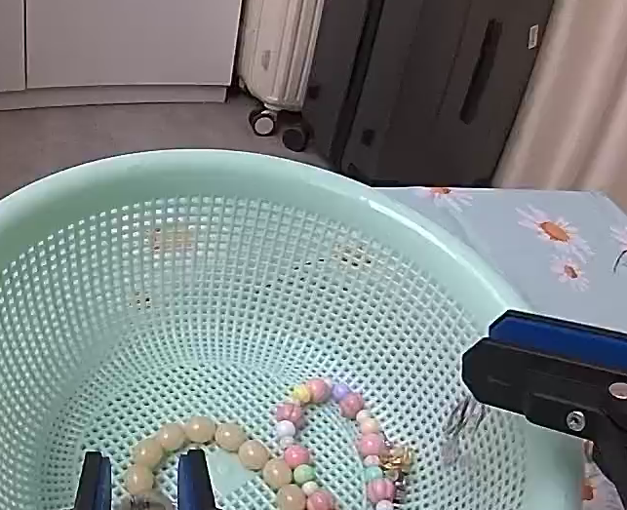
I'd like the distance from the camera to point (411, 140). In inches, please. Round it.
45in

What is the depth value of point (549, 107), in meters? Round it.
1.16m

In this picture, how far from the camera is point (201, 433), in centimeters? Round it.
22cm

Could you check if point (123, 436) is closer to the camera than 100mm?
no

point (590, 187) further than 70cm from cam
yes

